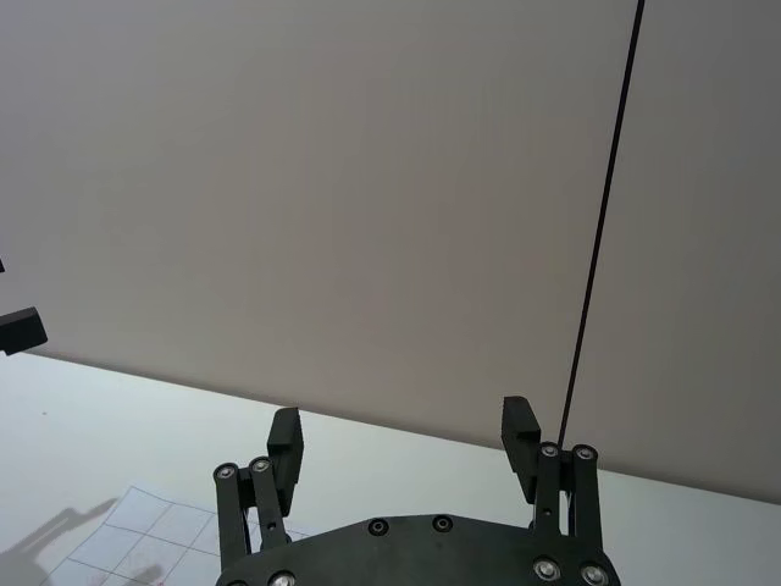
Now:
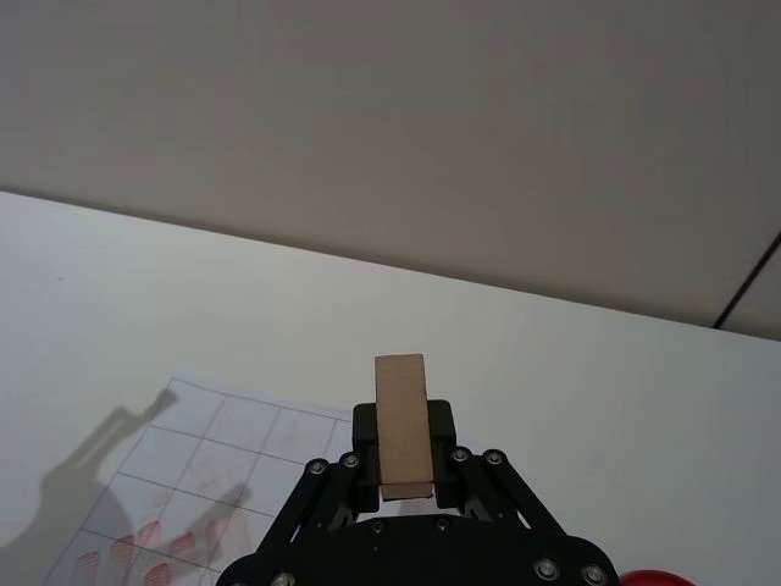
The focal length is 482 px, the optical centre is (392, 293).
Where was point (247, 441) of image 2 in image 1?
[181, 537]
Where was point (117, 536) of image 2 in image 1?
out of view
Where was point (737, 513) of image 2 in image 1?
out of view
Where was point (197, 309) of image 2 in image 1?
[163, 438]
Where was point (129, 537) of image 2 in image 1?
out of view
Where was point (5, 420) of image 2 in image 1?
out of view
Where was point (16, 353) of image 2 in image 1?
out of view
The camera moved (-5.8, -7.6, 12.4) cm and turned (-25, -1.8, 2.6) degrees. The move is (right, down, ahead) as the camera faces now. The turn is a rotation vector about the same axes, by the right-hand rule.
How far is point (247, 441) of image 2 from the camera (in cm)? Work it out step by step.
In image 1: (181, 537)
Lens distortion: small
With the camera's turn undone = (181, 537) rotated by (25, 1.8, -2.6) degrees = (226, 315)
Parallax in y = 315 - 441 = -126 px
Pixels from centre = 315 - 293 = 22 px
Depth = (focal length × move down - pixels from centre × move ahead) / parallax = (482 × (-7.6) - 22 × 12.4) / (-126) = (-3663.2 - 272.8) / (-126) = -3936 / (-126) = 31.2 cm
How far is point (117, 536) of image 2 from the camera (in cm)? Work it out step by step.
In image 1: out of view, so can't triangulate
Depth by eye ≈ 28.8 cm
